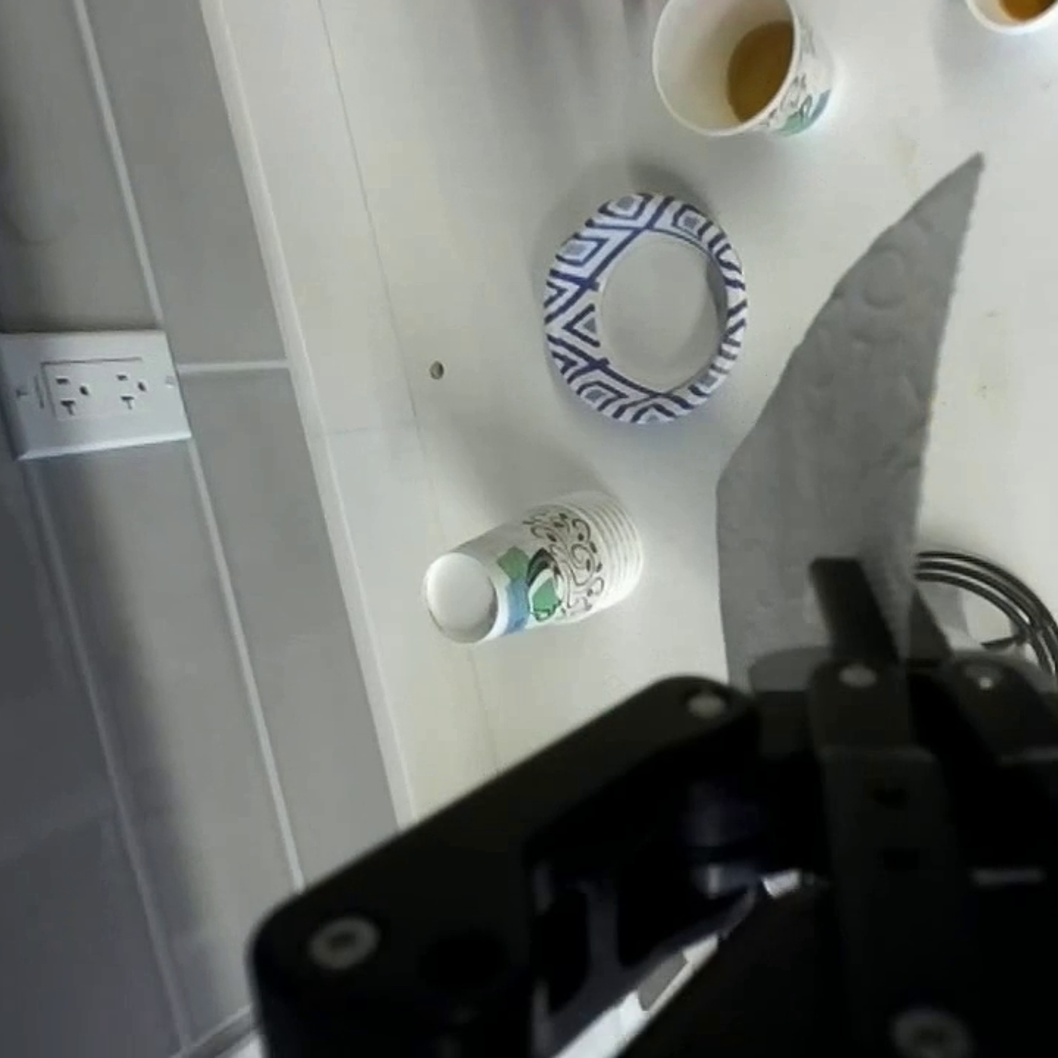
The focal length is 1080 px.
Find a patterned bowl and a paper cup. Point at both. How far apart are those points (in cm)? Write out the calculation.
Patterned bowl: pixel (645, 291), depth ≈ 74.5 cm
Paper cup: pixel (548, 567), depth ≈ 69.8 cm
Difference in the image plane ≈ 20.0 cm
Depth difference = 74.5 - 69.8 = 4.7 cm
Straight-line distance = √(difference in the image plane² + depth difference²) = √(20.0² + 4.7²) = 20.5 cm
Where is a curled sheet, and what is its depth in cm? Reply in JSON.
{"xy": [822, 479], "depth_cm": 18.0}
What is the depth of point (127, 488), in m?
0.645
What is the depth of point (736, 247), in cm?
71.7
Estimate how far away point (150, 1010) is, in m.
0.616
